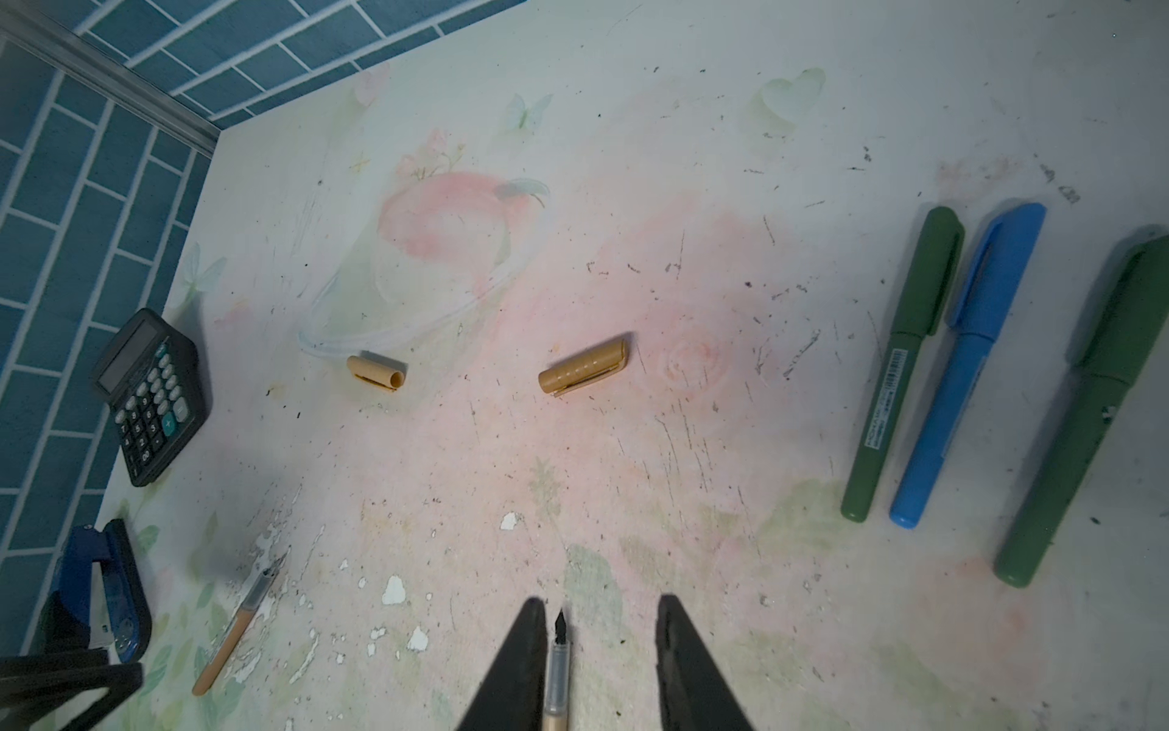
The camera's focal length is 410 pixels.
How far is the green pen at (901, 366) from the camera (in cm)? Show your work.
Real span ≈ 13.7 cm
Opposite edges: (853, 520), (951, 209)
Span in the image = √((951 - 853)² + (520 - 209)²) = 326 px
Distance = focal length × real span / span in the image = 410 × 13.7 / 326 = 17.2 cm
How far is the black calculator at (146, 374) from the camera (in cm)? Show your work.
Real span ≈ 15.1 cm
Opposite edges: (126, 323), (178, 452)
Span in the image = √((178 - 126)² + (452 - 323)²) = 139 px
Distance = focal length × real span / span in the image = 410 × 15.1 / 139 = 44.5 cm
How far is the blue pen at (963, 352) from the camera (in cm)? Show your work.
Real span ≈ 13.7 cm
Opposite edges: (897, 523), (1021, 205)
Span in the image = √((1021 - 897)² + (523 - 205)²) = 341 px
Distance = focal length × real span / span in the image = 410 × 13.7 / 341 = 16.5 cm
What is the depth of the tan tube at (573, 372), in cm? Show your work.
Real span ≈ 5.7 cm
Opposite edges: (540, 386), (626, 351)
Span in the image = √((626 - 540)² + (386 - 351)²) = 93 px
Distance = focal length × real span / span in the image = 410 × 5.7 / 93 = 25.1 cm
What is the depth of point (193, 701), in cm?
33.7
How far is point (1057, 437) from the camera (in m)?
0.159
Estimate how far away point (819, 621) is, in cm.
18.1
